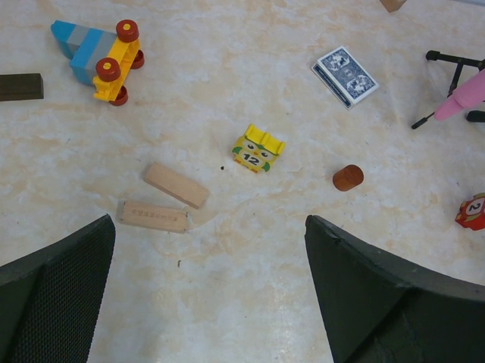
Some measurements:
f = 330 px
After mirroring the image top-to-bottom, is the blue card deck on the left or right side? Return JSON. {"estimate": "right"}
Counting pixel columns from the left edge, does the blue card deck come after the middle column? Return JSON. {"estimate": "yes"}
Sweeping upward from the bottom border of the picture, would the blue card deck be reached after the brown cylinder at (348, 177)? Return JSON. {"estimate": "yes"}
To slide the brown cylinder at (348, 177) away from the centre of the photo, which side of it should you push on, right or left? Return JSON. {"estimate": "left"}
